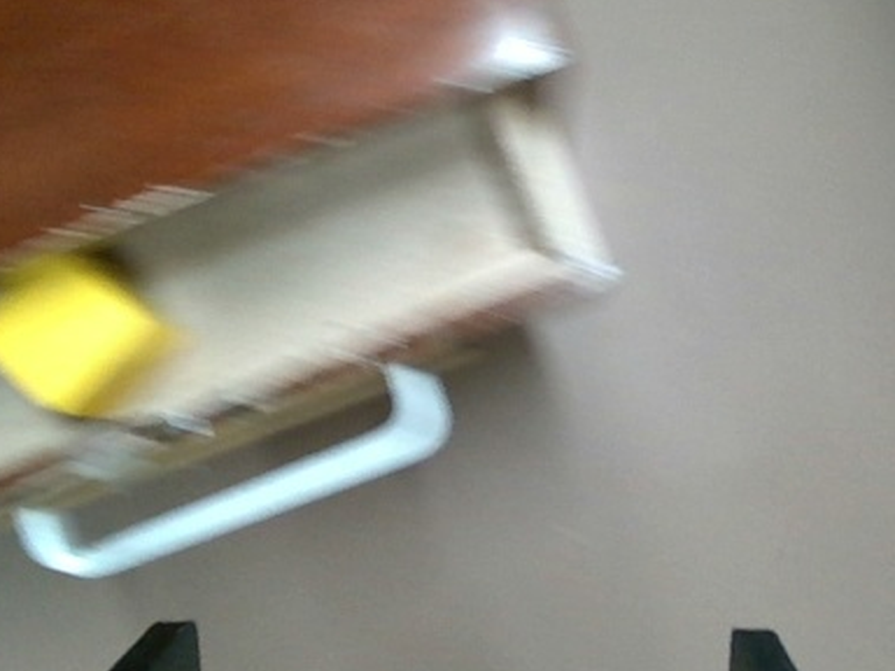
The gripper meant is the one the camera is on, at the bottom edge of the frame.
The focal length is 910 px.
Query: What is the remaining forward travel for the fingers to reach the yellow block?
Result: Approximately 0.197 meters.
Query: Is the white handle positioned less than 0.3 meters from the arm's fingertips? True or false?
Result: True.
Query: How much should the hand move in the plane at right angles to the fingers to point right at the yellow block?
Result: Left 0.172 meters / up 0.035 meters.
